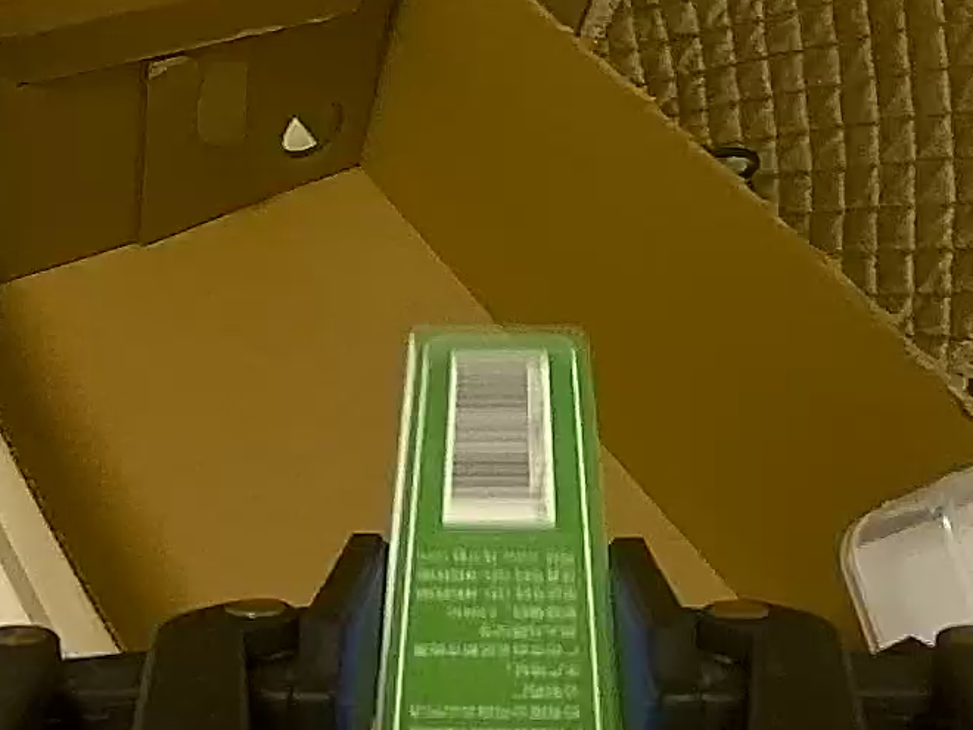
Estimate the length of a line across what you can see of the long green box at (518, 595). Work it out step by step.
True size ≈ 2.7 cm
Opposite edges: (388, 595), (606, 595)
Size in the image = 606 - 388 = 218 px
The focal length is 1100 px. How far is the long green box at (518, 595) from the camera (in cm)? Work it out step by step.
Distance from the camera = focal length · true size / size in the image = 1100 · 2.7 / 218 = 13.6 cm
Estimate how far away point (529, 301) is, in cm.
41.0
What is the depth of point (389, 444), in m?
0.38
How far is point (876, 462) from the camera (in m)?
0.30
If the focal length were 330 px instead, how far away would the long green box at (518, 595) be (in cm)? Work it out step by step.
Distance from the camera = focal length · true size / size in the image = 330 · 2.7 / 218 = 4.1 cm
